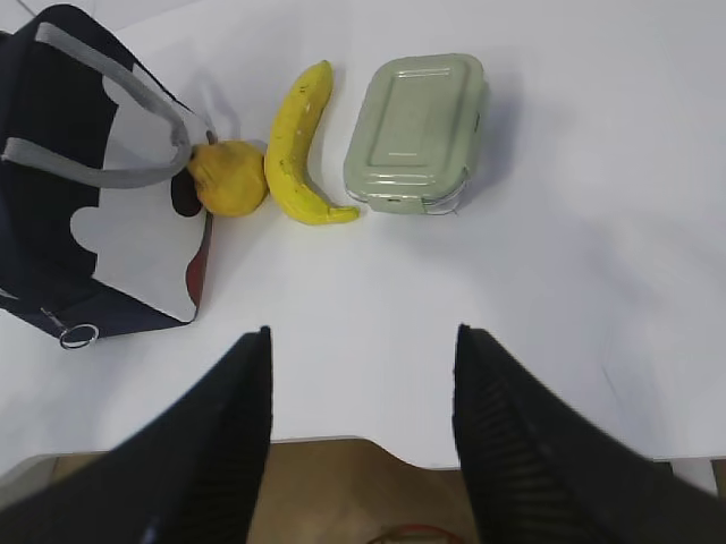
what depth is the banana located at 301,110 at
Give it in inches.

Approximately 21.1 in

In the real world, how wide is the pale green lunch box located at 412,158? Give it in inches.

Approximately 4.0 in

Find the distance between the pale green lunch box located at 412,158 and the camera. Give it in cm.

Approximately 43.2 cm

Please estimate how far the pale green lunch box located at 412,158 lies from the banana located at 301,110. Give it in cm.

Approximately 15.6 cm

